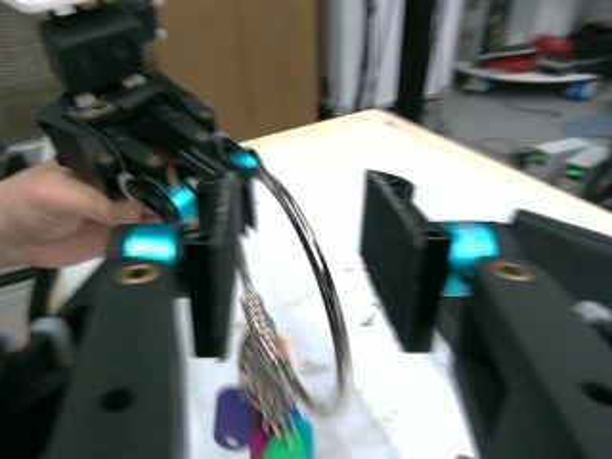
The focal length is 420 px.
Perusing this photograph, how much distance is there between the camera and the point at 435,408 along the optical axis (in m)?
0.286

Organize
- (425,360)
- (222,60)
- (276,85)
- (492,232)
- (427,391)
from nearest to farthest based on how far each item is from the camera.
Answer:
(492,232)
(427,391)
(425,360)
(222,60)
(276,85)

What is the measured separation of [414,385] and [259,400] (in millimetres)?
148

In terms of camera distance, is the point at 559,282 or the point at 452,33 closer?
the point at 559,282

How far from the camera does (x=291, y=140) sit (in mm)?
670

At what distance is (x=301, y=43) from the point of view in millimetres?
1904

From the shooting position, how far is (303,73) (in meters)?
1.985

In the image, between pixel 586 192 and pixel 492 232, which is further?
pixel 586 192

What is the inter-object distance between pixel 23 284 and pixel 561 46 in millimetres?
3104

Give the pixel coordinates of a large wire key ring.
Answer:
(324, 284)

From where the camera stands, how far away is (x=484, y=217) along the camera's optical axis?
476 mm

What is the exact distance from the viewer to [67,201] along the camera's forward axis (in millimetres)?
213

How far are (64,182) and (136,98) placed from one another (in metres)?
0.064

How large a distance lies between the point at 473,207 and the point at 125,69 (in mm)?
407

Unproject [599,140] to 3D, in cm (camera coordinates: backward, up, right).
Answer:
(-218.3, 44.0, 144.1)

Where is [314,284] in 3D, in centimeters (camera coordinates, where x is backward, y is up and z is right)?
(-39.0, -5.1, 0.7)

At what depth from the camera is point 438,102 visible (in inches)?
100.44

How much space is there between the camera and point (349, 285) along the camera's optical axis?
38.6 cm
